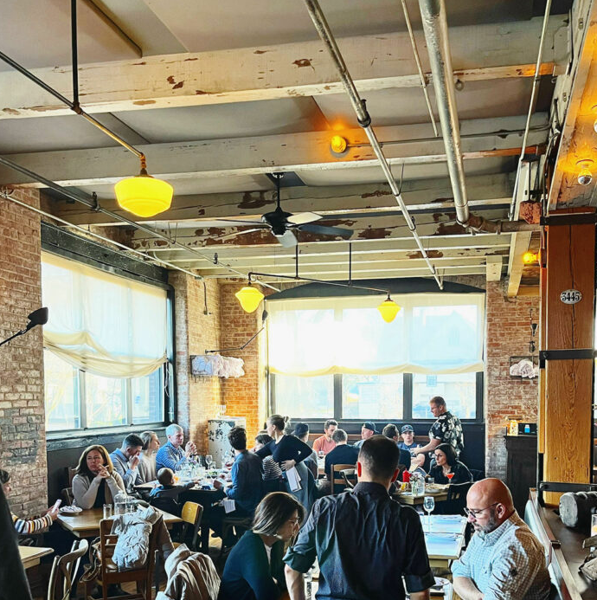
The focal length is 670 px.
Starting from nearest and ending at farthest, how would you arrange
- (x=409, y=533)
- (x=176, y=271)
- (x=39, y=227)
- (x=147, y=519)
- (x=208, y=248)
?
1. (x=409, y=533)
2. (x=147, y=519)
3. (x=39, y=227)
4. (x=208, y=248)
5. (x=176, y=271)

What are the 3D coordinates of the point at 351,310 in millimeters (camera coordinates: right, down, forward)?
(994, 195, 12499)

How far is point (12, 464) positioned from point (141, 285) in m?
4.19

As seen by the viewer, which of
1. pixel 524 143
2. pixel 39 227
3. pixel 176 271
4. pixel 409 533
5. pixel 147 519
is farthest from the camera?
pixel 176 271

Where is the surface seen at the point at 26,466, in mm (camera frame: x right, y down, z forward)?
(-2472, 1509, 5985)

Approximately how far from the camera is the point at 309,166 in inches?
211

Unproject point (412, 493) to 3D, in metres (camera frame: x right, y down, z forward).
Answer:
(1.13, 1.93, 6.65)

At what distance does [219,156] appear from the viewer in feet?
17.9

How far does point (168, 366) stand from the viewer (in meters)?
10.5

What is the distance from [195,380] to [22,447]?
195 inches

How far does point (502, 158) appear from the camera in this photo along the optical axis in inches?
240

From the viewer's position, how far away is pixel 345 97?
4.67 m

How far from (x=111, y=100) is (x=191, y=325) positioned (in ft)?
23.3

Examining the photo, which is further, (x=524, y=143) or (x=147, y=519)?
(x=147, y=519)

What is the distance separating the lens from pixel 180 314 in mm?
10757

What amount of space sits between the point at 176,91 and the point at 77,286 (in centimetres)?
449

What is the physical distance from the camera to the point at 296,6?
3511mm

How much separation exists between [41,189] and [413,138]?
403cm

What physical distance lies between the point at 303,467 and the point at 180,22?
4.98 metres

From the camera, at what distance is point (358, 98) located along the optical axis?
3.42 metres

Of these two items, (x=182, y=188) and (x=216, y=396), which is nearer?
(x=182, y=188)

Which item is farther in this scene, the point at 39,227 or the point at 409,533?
the point at 39,227

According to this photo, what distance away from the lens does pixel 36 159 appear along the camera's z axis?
5.88 meters
